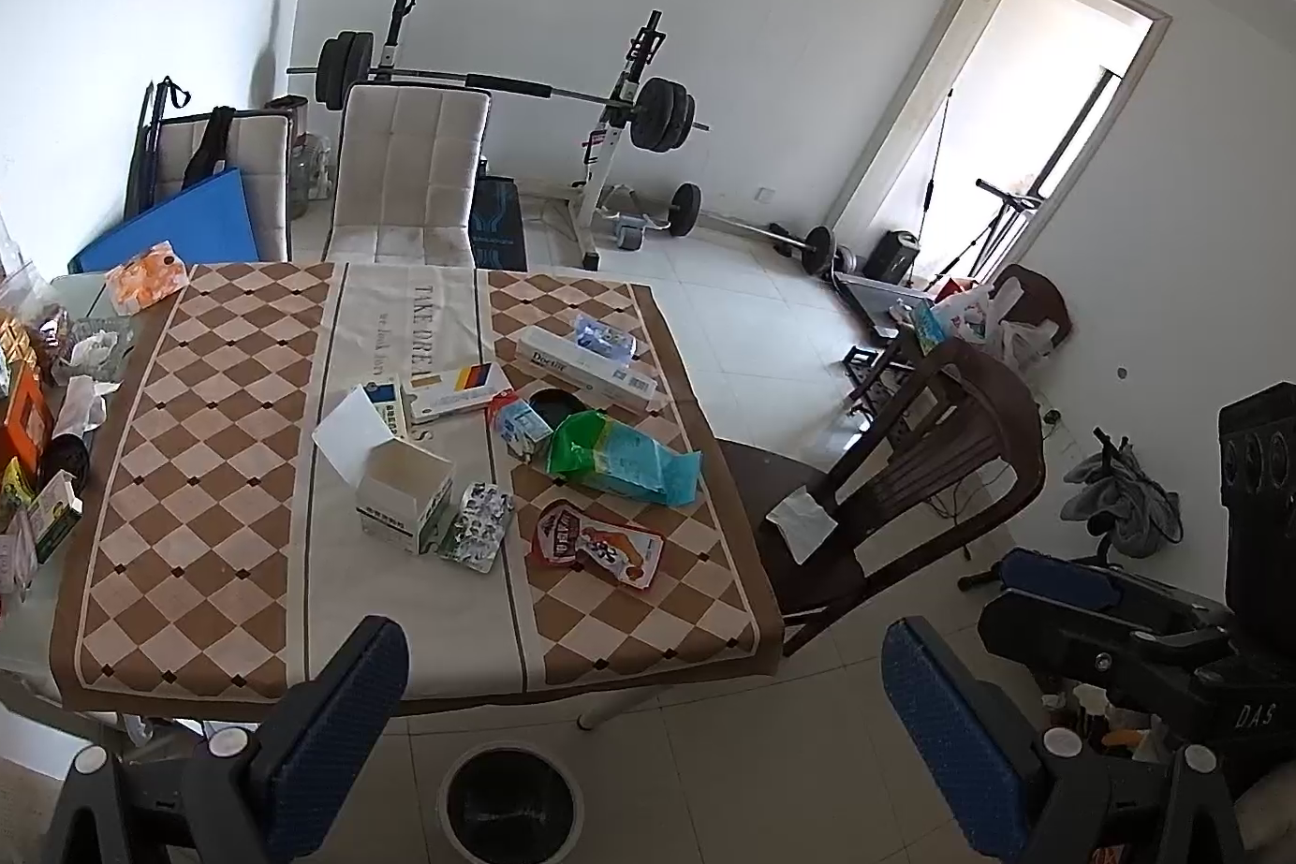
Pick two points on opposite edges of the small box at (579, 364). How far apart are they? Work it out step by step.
True size ~ 22.4 cm
Endpoints: (516, 336), (652, 398)
Apparent size = sqrt((652 - 516)**2 + (398 - 336)**2) = 149 px
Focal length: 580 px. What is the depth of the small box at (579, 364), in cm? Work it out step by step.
Depth = focal length * true size / apparent size = 580 * 22.4 / 149 = 87.2 cm
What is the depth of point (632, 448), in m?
0.775
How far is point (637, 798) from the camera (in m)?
1.079
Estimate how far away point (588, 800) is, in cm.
104.8
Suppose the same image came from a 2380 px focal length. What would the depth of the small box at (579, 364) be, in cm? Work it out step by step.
Depth = focal length * true size / apparent size = 2380 * 22.4 / 149 = 357.8 cm
